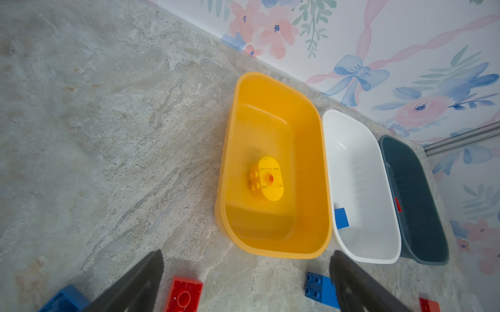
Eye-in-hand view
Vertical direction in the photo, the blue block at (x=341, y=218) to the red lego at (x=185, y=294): down.
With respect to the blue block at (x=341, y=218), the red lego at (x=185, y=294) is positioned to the left in the frame.
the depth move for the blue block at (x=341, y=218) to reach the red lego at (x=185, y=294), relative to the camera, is closer
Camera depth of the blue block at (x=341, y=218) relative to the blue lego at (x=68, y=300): farther.
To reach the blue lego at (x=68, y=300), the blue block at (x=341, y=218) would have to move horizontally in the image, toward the left.
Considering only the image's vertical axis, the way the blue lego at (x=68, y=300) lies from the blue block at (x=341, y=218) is down.
